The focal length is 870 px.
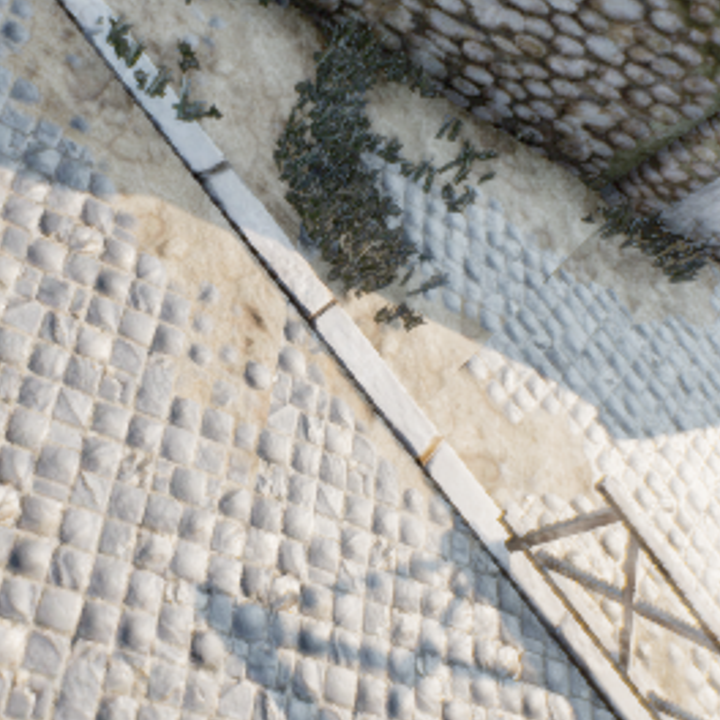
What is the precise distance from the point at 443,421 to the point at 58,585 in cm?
350

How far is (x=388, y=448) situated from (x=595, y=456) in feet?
7.96

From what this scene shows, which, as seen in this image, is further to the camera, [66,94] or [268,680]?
[66,94]

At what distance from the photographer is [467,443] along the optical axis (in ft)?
24.6

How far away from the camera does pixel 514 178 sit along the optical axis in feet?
30.8

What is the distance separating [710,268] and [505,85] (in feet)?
12.4

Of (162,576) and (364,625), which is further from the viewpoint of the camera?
(364,625)

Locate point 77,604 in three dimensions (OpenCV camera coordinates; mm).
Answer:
(-1703, 1455, 5108)

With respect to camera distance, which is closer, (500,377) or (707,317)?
(500,377)

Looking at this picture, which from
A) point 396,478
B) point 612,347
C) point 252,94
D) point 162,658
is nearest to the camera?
point 162,658

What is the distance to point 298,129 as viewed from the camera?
24.6 ft

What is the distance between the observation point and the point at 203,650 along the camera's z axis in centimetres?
546

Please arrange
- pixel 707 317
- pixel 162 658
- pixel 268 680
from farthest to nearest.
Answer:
pixel 707 317
pixel 268 680
pixel 162 658

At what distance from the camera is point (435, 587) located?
671cm

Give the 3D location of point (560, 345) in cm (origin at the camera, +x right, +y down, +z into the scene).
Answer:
(192, -15, 873)

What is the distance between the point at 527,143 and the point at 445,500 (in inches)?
178

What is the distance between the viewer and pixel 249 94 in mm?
7588

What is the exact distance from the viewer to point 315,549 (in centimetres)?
622

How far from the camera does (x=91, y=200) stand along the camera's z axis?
6.23 meters

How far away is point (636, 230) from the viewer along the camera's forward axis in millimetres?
10099

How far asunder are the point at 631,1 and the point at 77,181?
5.27m

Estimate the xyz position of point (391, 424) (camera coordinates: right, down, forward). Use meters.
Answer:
(0.22, 0.51, 7.01)

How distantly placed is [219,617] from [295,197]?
11.4ft
